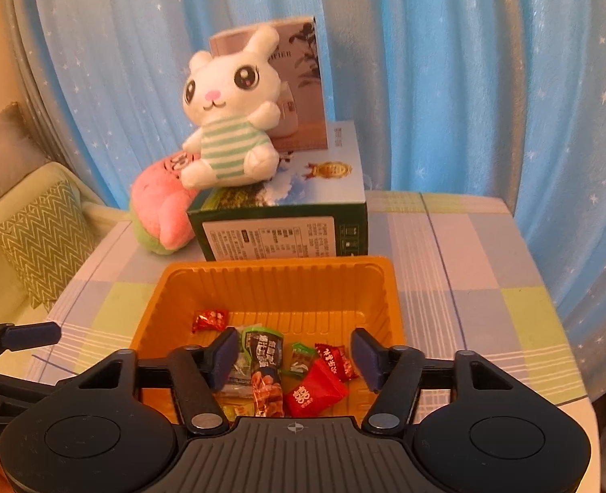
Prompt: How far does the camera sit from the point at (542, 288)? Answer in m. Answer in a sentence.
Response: Measured from the camera, the point at (542, 288) is 0.330 metres away.

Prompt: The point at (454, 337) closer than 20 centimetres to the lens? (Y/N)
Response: N

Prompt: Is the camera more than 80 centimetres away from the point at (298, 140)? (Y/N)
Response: N

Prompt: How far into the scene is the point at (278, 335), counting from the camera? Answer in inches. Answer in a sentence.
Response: From the viewpoint of this photo, the point at (278, 335) is 12.3 inches away.

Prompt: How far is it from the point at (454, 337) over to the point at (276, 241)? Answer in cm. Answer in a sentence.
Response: The distance from the point at (454, 337) to the point at (276, 241) is 23.6 centimetres.

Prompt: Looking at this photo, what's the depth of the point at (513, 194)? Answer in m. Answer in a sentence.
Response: The estimated depth of the point at (513, 194) from the camera is 0.459 metres.

